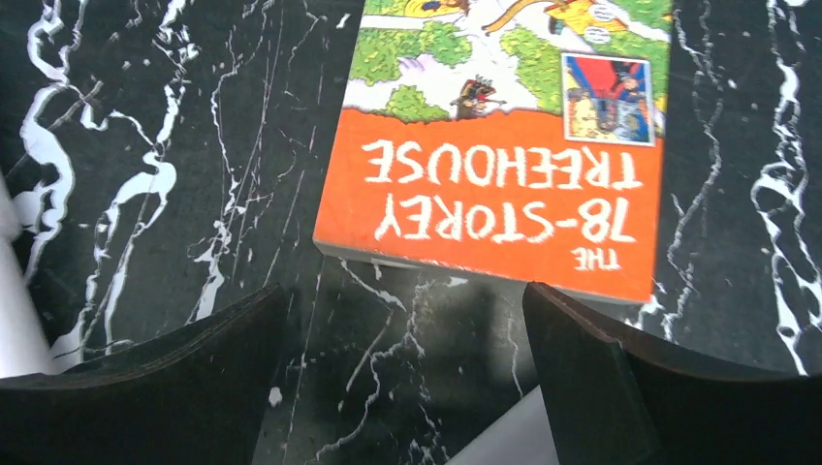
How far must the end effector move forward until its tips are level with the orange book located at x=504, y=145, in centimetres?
4.8 centimetres

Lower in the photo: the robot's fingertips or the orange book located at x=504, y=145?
the robot's fingertips

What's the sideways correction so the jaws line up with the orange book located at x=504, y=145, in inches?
right by 1.7 inches

